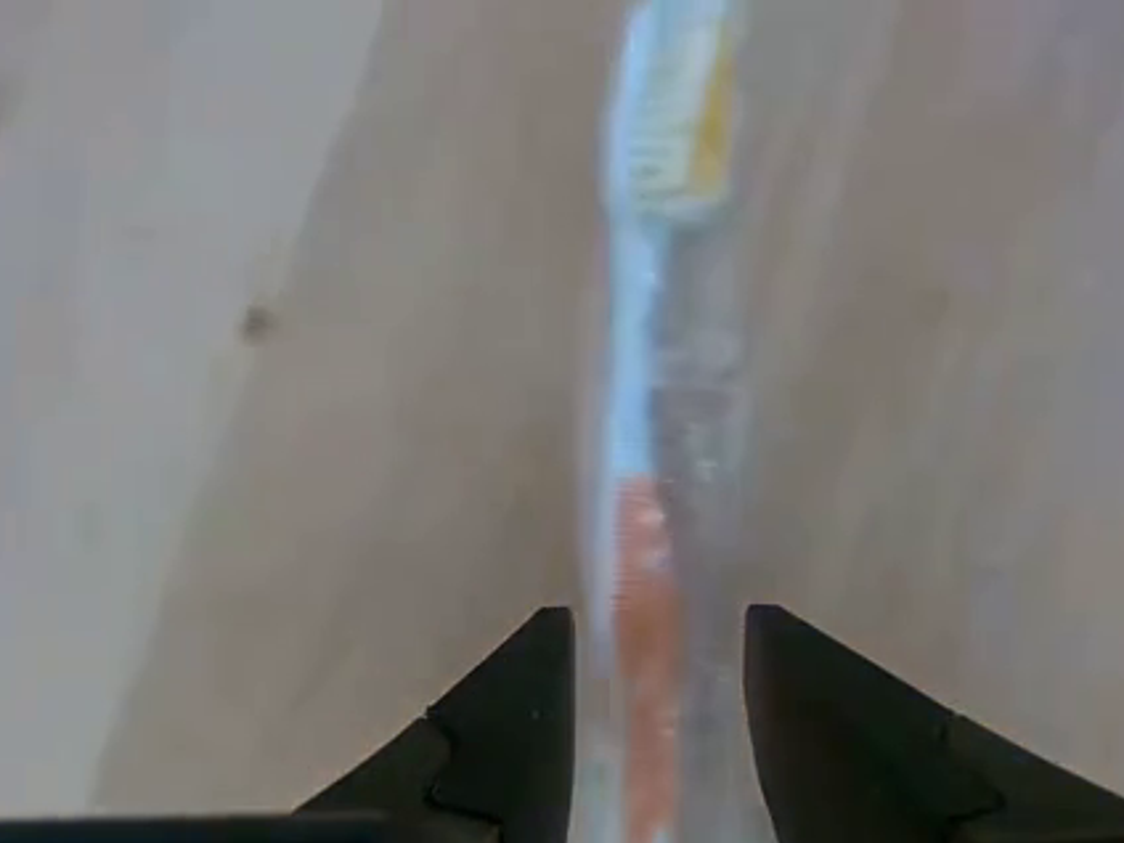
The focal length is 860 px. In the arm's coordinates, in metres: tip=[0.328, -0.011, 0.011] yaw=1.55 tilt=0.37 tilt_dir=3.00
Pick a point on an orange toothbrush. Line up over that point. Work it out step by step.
Orange toothbrush: at (645, 457)
Going straight down, the gripper lands at: (638, 617)
Gap right in the image: about 0.002 m
Gap up in the image: about 0.024 m
Image right, in the arm's axes = (cos(yaw), sin(yaw)) = (cos(1.55), sin(1.55)) = (0.021, 1.000)
Image up, in the arm's axes = (-sin(yaw), cos(yaw)) = (-1.000, 0.021)
Move = gap right * image right + gap up * image up = 0.002 * (0.021, 1.000) + 0.024 * (-1.000, 0.021) = (-0.024, 0.003) m
New position = tip + move = (0.328, -0.011) + (-0.024, 0.003) = (0.304, -0.008) m
Length of the move = sqrt((-0.024)^2 + 0.003^2) = 0.024 m
Lined up before moving (within 0.02 m)? 0.024 >= 0.02, so no
